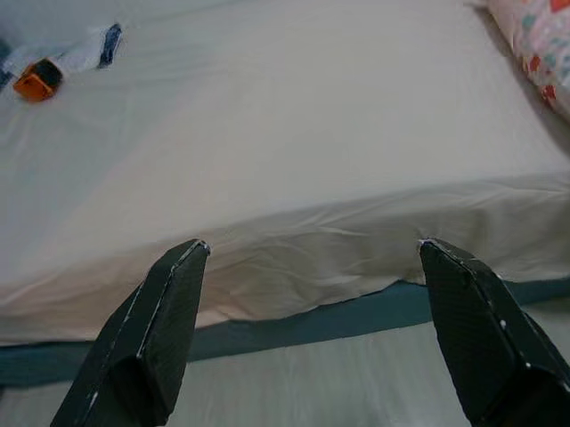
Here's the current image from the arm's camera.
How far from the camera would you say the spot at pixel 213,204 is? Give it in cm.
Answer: around 53.1 cm
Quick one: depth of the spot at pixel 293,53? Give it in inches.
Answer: around 31.9 in
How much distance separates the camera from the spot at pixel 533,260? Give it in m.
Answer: around 0.617 m
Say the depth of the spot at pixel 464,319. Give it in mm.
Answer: around 86 mm
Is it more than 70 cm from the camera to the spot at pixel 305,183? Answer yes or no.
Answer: no
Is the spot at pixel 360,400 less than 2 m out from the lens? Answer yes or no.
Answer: yes
